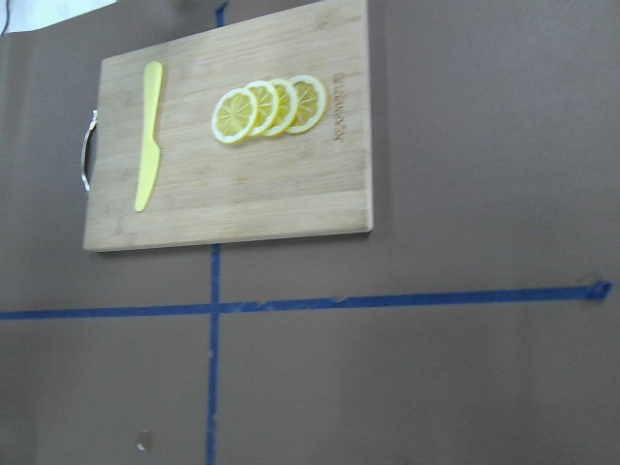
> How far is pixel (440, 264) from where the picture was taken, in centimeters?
Somewhere near 39.0 cm.
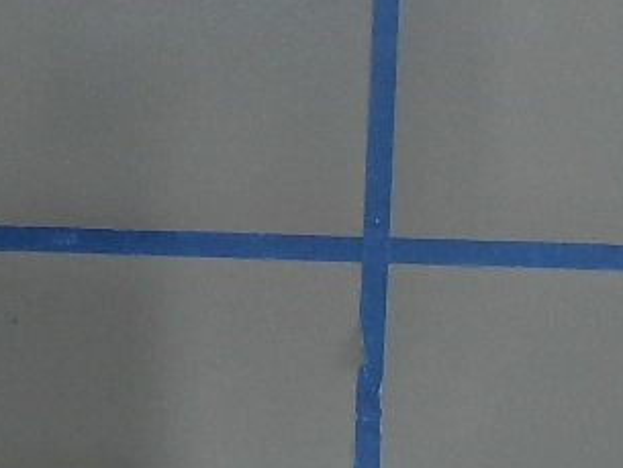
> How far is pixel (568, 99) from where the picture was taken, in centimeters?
Somewhere near 37.8 cm.
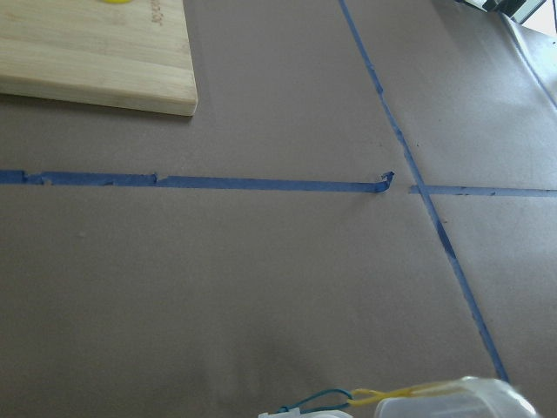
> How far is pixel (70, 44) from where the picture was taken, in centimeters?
Somewhere near 30.3 cm.
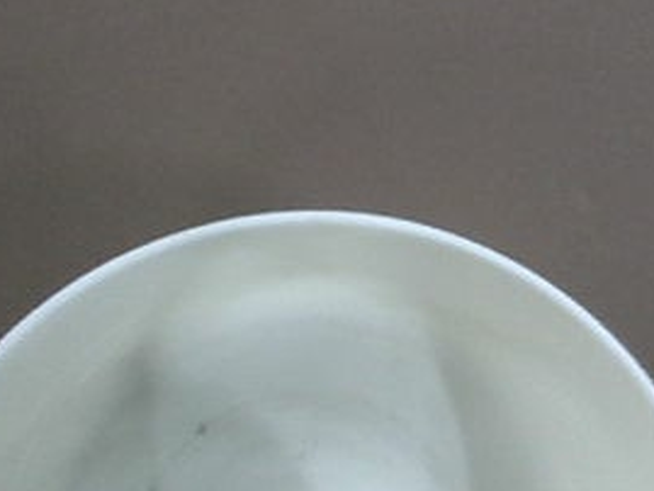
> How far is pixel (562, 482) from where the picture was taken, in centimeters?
Somewhere near 19.4 cm.
